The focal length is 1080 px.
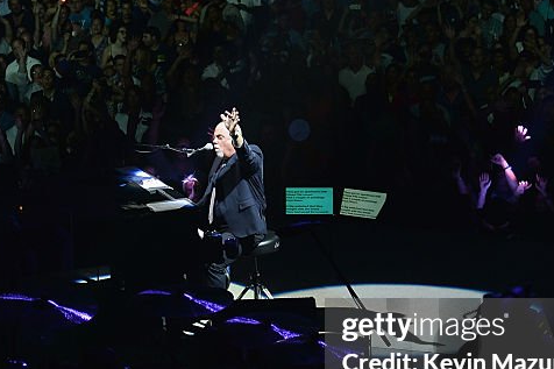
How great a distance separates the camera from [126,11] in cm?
1240

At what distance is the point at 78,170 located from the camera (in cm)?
1095

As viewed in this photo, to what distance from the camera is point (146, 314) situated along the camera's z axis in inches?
233

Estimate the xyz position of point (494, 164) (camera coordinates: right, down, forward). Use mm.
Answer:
(2238, -202, 11307)

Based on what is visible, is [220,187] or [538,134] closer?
[220,187]

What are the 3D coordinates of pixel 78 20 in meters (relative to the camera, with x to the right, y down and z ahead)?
(-2.34, -1.93, 12.61)

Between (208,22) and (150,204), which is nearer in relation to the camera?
(150,204)

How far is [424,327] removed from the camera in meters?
8.32

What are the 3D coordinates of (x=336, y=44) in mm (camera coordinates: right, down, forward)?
(692, -1624, 12637)

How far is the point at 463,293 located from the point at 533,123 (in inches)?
105

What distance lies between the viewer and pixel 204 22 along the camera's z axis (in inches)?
494

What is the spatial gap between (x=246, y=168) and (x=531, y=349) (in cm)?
591

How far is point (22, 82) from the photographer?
11.9 metres

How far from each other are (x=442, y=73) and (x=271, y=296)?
147 inches

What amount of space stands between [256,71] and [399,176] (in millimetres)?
2039

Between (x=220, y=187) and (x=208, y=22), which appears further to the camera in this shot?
(x=208, y=22)

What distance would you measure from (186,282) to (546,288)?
3109mm

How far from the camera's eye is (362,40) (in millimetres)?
12373

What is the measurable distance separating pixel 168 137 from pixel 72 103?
1133 millimetres

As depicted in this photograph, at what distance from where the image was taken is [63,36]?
12.4 m

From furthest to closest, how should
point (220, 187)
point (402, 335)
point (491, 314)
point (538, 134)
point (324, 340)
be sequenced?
point (538, 134)
point (220, 187)
point (402, 335)
point (324, 340)
point (491, 314)

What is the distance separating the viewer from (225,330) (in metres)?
5.58

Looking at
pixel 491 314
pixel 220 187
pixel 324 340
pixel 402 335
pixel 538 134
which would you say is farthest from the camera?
pixel 538 134
